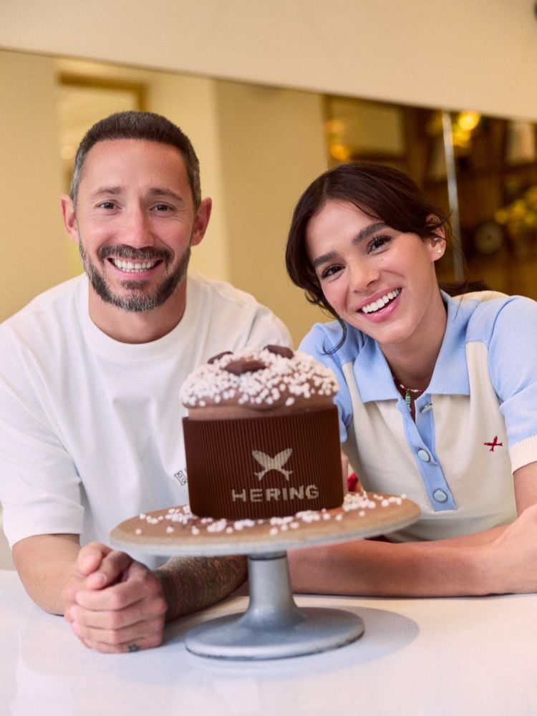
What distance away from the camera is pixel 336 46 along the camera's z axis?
3.45 m

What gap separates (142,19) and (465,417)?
1882mm

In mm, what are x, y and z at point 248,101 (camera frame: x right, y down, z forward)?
(-65, -848, 3160)

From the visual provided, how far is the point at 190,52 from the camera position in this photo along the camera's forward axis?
119 inches

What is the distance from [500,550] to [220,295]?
0.79 metres

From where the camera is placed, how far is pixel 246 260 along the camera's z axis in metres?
3.13

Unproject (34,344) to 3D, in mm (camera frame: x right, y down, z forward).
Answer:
(-399, -24, 1629)

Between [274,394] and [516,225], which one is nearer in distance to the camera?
[274,394]

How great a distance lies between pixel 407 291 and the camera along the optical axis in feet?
5.09

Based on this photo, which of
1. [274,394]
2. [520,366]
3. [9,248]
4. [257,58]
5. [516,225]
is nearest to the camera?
[274,394]

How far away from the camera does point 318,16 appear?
3385 mm

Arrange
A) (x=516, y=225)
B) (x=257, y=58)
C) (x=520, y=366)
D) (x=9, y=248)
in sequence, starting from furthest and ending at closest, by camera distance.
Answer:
(x=516, y=225)
(x=257, y=58)
(x=9, y=248)
(x=520, y=366)

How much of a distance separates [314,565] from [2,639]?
40cm

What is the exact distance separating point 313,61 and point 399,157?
1.77ft

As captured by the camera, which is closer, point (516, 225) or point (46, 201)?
point (46, 201)

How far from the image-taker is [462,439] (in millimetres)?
1550

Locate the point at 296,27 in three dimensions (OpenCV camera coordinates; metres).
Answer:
(0.10, -1.15, 3.32)

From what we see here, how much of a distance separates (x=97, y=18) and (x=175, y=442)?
1665 millimetres

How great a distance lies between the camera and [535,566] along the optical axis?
116 centimetres

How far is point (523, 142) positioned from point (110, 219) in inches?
119

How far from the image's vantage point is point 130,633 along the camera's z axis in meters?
1.07

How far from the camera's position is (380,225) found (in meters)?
1.55
